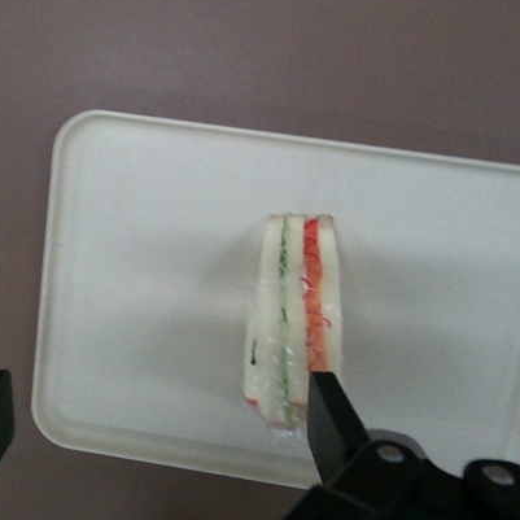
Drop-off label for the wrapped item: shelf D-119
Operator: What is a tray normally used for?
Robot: Holding or carrying items such as food
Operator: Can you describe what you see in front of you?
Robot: I see a wrapped sandwich with green and red-orange fillings between slices of white bread, lying on a pale rectangular tray. The tray rests on a plain brownish surface. Parts of my black gripper show at the lower right and the left edge.
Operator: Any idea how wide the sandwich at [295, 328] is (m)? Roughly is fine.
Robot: 0.06 m.
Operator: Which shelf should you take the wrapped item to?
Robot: Shelf D-119
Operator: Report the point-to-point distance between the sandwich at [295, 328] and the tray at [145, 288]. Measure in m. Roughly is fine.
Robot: 0.13 m.
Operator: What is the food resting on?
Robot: A white tray
